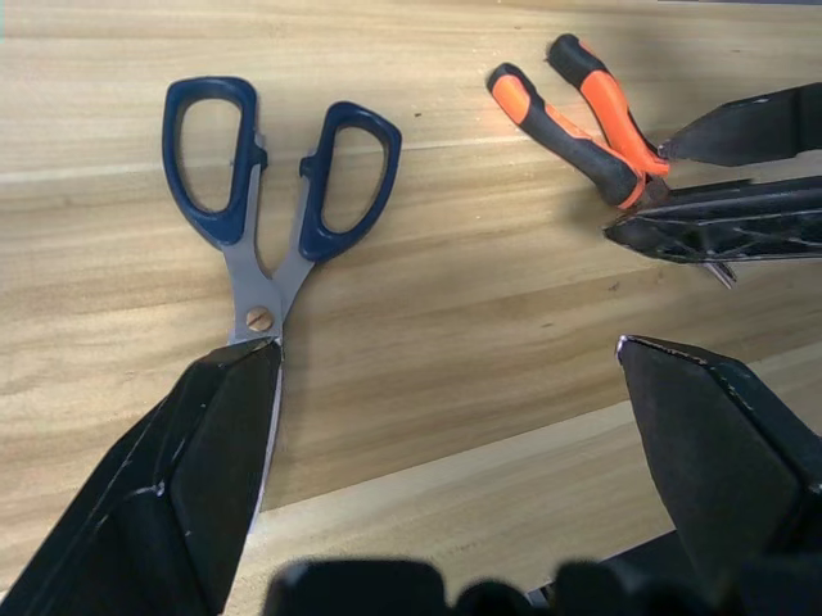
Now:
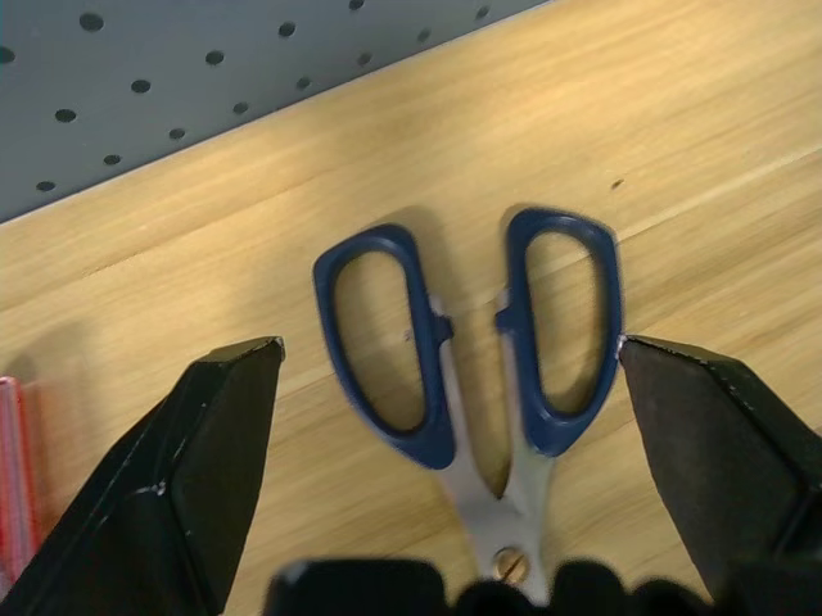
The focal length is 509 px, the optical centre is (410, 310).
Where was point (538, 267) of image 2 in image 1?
[344, 148]
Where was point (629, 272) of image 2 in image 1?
[409, 170]
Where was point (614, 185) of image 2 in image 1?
[416, 115]
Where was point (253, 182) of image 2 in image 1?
[140, 23]
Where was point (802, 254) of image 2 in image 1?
[525, 193]
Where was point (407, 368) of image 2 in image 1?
[223, 179]
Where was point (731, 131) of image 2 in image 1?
[503, 109]
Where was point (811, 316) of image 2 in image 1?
[520, 230]
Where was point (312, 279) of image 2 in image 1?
[167, 102]
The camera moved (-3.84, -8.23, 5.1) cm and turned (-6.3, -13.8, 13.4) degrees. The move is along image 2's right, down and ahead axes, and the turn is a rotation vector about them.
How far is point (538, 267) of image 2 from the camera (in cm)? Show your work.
In image 1: (344, 148)
Lens distortion: small
Without the rotation = (344, 148) rotated by (6.3, 13.8, -13.4) degrees = (422, 93)
Disparity in y = 93 - 267 = -174 px
Pixels from centre = 93 - 310 = -217 px
Depth = (focal length * move down - pixels from centre * move ahead) / disparity = (509 * (-8.23) - (-217) * 5.1) / (-174) = (-4189.07 - (-1106.7)) / (-174) = -3082.37 / (-174) = 17.7 cm
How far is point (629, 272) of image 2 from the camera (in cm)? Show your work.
In image 1: (409, 170)
Lens distortion: small
Without the rotation = (409, 170) rotated by (6.3, 13.8, -13.4) degrees = (493, 94)
Disparity in y = 94 - 272 = -178 px
Pixels from centre = 94 - 310 = -216 px
Depth = (focal length * move down - pixels from centre * move ahead) / disparity = (509 * (-8.23) - (-216) * 5.1) / (-178) = (-4189.07 - (-1101.6)) / (-178) = -3087.47 / (-178) = 17.3 cm
